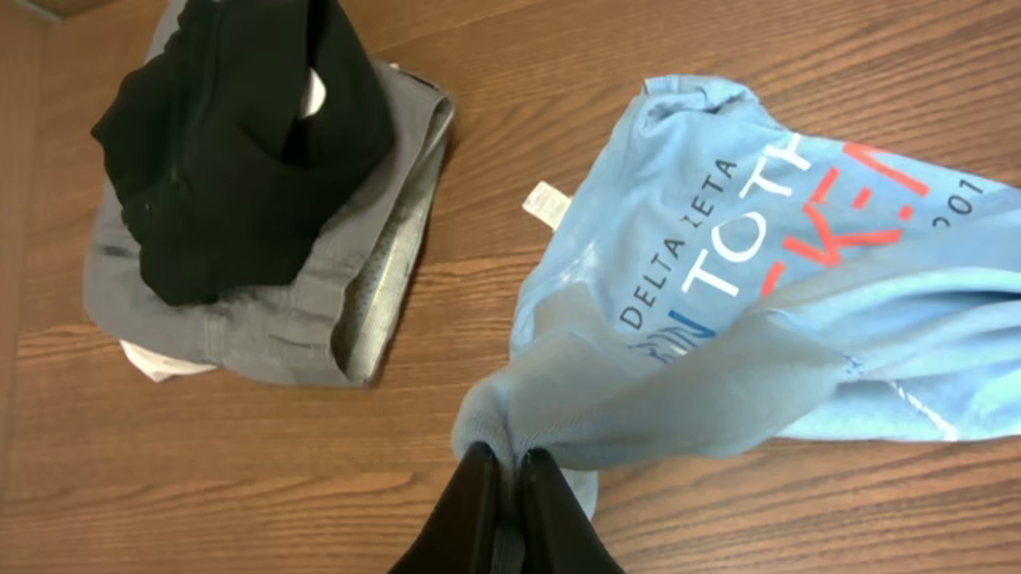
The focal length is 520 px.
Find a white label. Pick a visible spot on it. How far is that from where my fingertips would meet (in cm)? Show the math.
Where the fingertips would meet: at (506, 471), depth ≈ 9.5 cm
White label: at (547, 204), depth ≈ 40.3 cm
Forward = object depth - fingertip depth = 40.3 - 9.5 = 30.8 cm
Right of the fingertips ≈ 2.9 cm
Down from the fingertips ≈ -9.8 cm
Distance = √(forward² + right² + down²) = √(30.8² + 2.9² + (-9.8)²) = 32.5 cm
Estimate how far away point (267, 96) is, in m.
0.33
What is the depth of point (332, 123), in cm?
35.1
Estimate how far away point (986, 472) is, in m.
0.30
